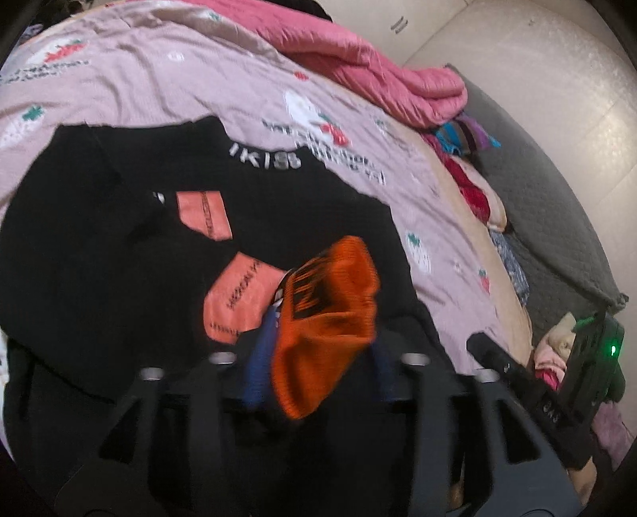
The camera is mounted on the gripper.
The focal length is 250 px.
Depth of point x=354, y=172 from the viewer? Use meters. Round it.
About 0.38 m

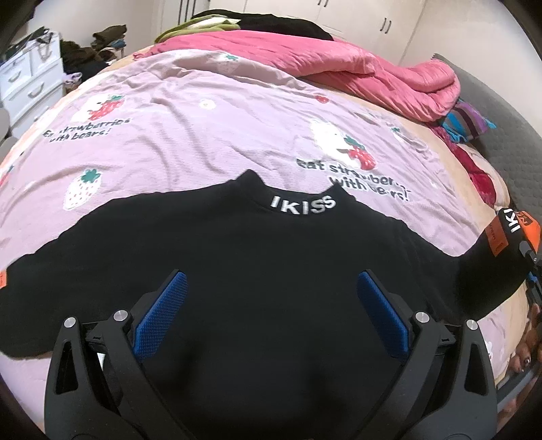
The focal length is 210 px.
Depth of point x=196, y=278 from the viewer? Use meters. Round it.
About 0.18 m

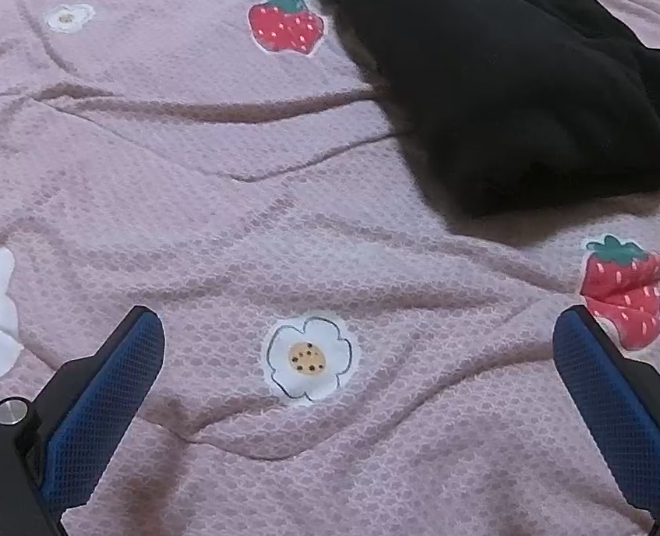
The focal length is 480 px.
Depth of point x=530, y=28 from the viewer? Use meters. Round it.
About 0.21 m

